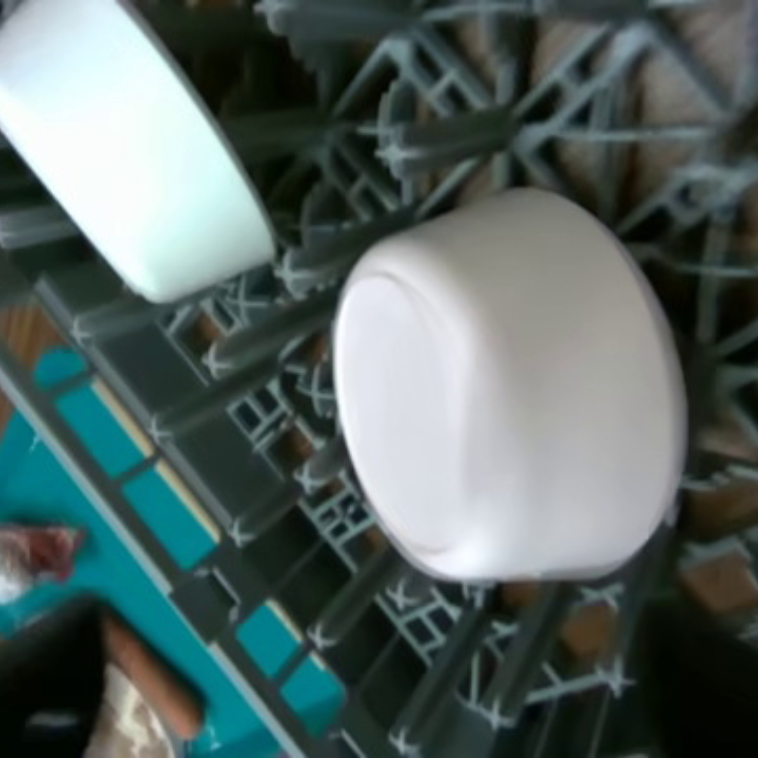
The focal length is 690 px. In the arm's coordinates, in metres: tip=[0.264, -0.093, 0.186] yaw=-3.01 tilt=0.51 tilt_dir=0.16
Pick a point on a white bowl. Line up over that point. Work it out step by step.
White bowl: pixel (512, 401)
Going straight down, the gripper lands at: (554, 383)
Gap right in the picture ≈ -0.008 m
Gap up in the picture ≈ -0.004 m
Picture right, in the arm's axes = (cos(yaw), sin(yaw)) = (cos(-3.01), sin(-3.01)) = (-0.991, -0.131)
Picture up, in the arm's axes = (-sin(yaw), cos(yaw)) = (0.131, -0.991)
Move = gap right × picture right + gap up × picture up = -0.008 × (-0.991, -0.131) + (-0.004) × (0.131, -0.991) = (0.007, 0.005) m
Goal = tip + move = (0.264, -0.093) + (0.007, 0.005) = (0.271, -0.088) m
Length of the move = √(0.007² + 0.005²) = 0.009 m
Already lined up (within 0.02 m)? 0.009 < 0.02, so yes
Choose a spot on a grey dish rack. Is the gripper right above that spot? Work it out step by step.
Grey dish rack: pixel (479, 95)
Going straight down, the gripper lands at: (554, 383)
Gap right in the picture ≈ -0.059 m
Gap up in the picture ≈ 0.059 m
Picture right, in the arm's axes = (cos(yaw), sin(yaw)) = (cos(-3.01), sin(-3.01)) = (-0.991, -0.131)
Picture up, in the arm's axes = (-sin(yaw), cos(yaw)) = (0.131, -0.991)
Move = gap right × picture right + gap up × picture up = -0.059 × (-0.991, -0.131) + 0.059 × (0.131, -0.991) = (0.066, -0.051) m
Goal = tip + move = (0.264, -0.093) + (0.066, -0.051) = (0.330, -0.144) m
Length of the move = √(0.066² + (-0.051)²) = 0.083 m
Lined up (within 0.02 m)? 0.083 ≥ 0.02, so no
